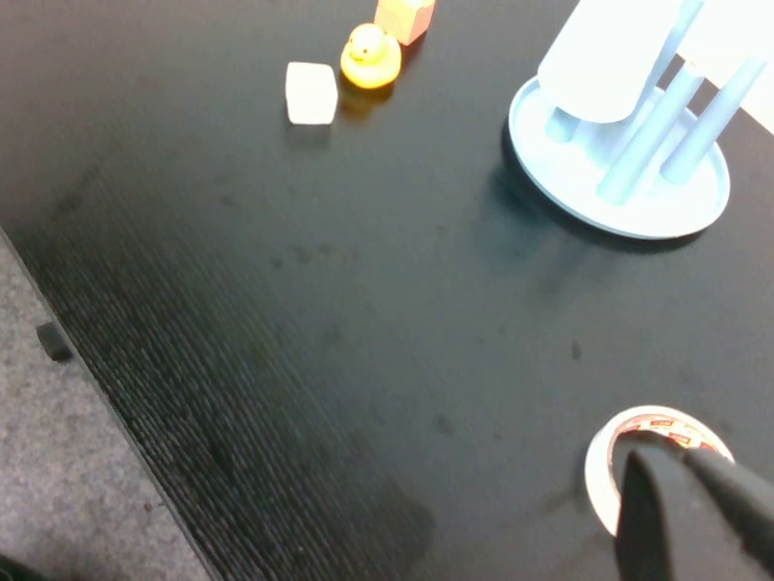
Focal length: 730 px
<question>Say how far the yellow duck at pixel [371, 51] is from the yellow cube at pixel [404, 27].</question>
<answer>66 millimetres</answer>
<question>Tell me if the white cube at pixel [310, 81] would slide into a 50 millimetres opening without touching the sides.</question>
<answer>Yep</answer>
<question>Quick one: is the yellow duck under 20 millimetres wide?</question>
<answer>Nope</answer>
